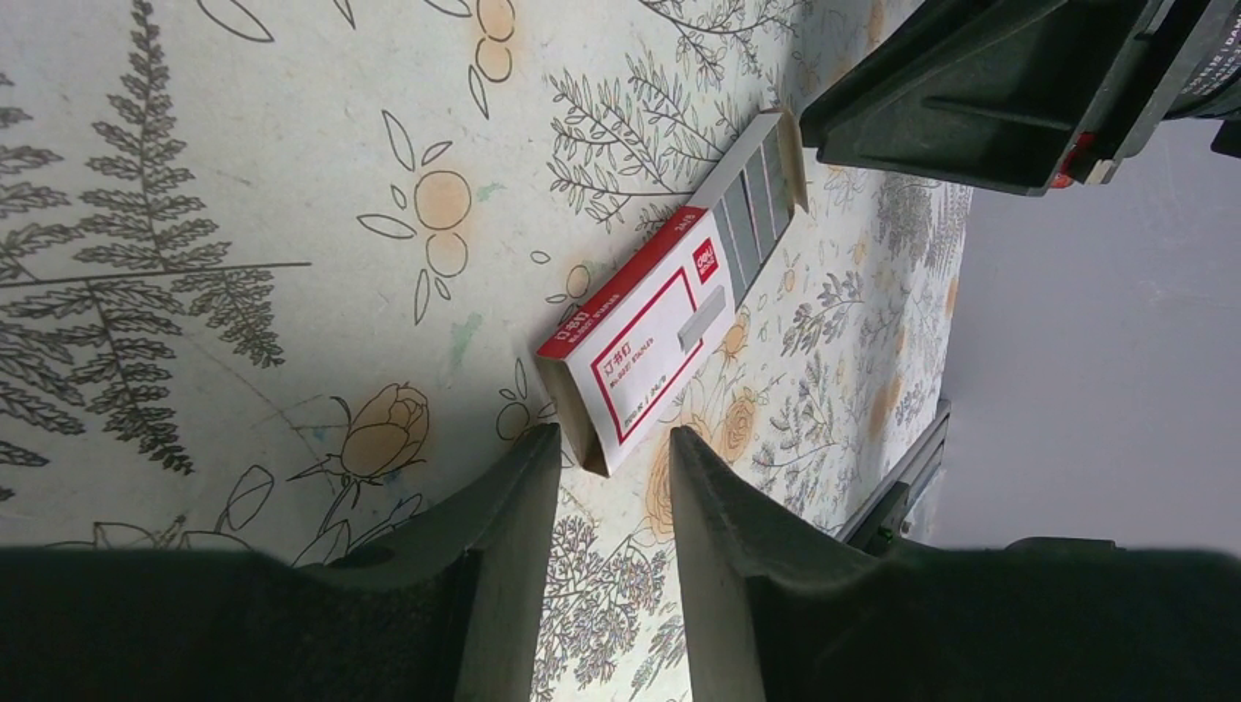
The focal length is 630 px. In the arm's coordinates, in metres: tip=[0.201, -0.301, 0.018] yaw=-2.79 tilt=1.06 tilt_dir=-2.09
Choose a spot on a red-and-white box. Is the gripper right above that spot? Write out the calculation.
Red-and-white box: pixel (644, 344)
Going straight down, the gripper lands at: (607, 434)
Gap right in the image ≈ 0.015 m
Gap up in the image ≈ 0.020 m
Image right, in the arm's axes = (cos(yaw), sin(yaw)) = (cos(-2.79), sin(-2.79)) = (-0.939, -0.344)
Image up, in the arm's axes = (-sin(yaw), cos(yaw)) = (0.344, -0.939)
Move = gap right × image right + gap up × image up = 0.015 × (-0.939, -0.344) + 0.020 × (0.344, -0.939) = (-0.007, -0.024) m
Goal = tip + move = (0.201, -0.301) + (-0.007, -0.024) = (0.194, -0.325) m
Distance to move = √((-0.007)² + (-0.024)²) = 0.025 m
Lined up (within 0.02 m)? 0.025 ≥ 0.02, so no
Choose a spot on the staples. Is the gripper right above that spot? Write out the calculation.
Staples: pixel (751, 205)
Going straight down, the gripper lands at: (607, 434)
Gap right in the image ≈ 0.073 m
Gap up in the image ≈ 0.052 m
Image right, in the arm's axes = (cos(yaw), sin(yaw)) = (cos(-2.79), sin(-2.79)) = (-0.939, -0.344)
Image up, in the arm's axes = (-sin(yaw), cos(yaw)) = (0.344, -0.939)
Move = gap right × image right + gap up × image up = 0.073 × (-0.939, -0.344) + 0.052 × (0.344, -0.939) = (-0.051, -0.074) m
Goal = tip + move = (0.201, -0.301) + (-0.051, -0.074) = (0.150, -0.375) m
Distance to move = √((-0.051)² + (-0.074)²) = 0.090 m
Lined up (within 0.02 m)? 0.090 ≥ 0.02, so no
